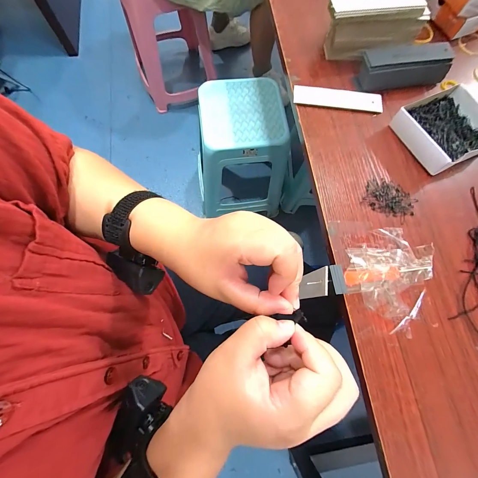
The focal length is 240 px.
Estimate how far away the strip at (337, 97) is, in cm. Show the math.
Edge pixels: (293, 93), (382, 104)
Actual size ≈ 13.0 cm
Size in pixels = sqrt((382 - 293)^2 + (104 - 93)^2) = 90 px
Distance from the camera = focal length * actual size / size in pixels = 240 * 13.0 / 90 = 34.7 cm
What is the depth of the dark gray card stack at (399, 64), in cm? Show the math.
Edge pixels: (358, 72), (453, 60)
Actual size ≈ 13.7 cm
Size in pixels = sqrt((453 - 358)^2 + (72 - 60)^2) = 96 px
Distance from the camera = focal length * actual size / size in pixels = 240 * 13.7 / 96 = 34.2 cm
